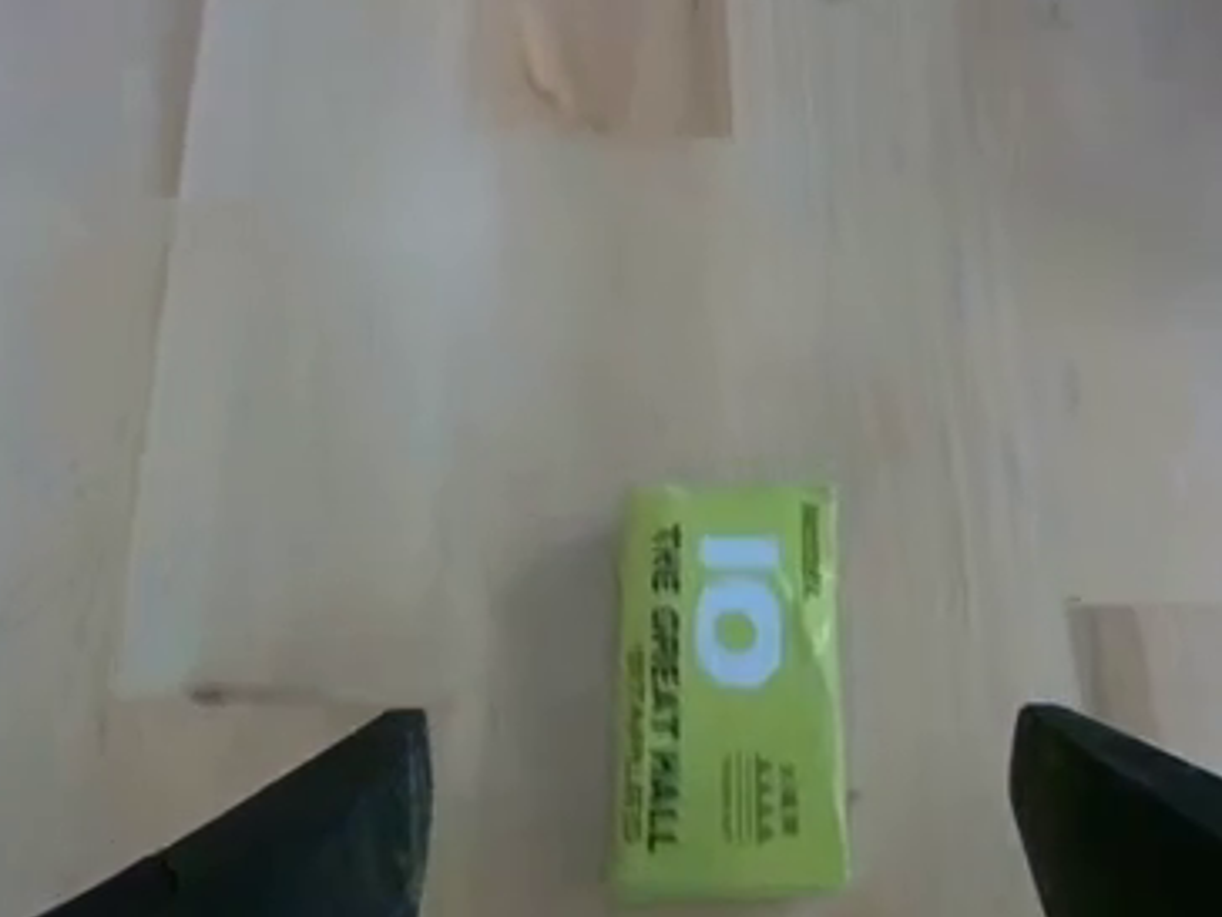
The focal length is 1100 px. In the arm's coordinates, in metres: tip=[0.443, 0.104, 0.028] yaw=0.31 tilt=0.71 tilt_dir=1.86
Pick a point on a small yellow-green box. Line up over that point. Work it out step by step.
Small yellow-green box: pixel (730, 686)
Where the gripper would land: (733, 808)
Gap right in the image: about 0.000 m
Gap up in the image: about 0.015 m
Image right, in the arm's axes = (cos(yaw), sin(yaw)) = (cos(0.31), sin(0.31)) = (0.952, 0.305)
Image up, in the arm's axes = (-sin(yaw), cos(yaw)) = (-0.305, 0.952)
Move = gap right * image right + gap up * image up = 0.000 * (0.952, 0.305) + 0.015 * (-0.305, 0.952) = (-0.005, 0.014) m
New position = tip + move = (0.443, 0.104) + (-0.005, 0.014) = (0.438, 0.118) m
Length of the move = sqrt((-0.005)^2 + 0.014^2) = 0.015 m
Lined up to begin with (within 0.02 m)? 0.015 < 0.02, so yes
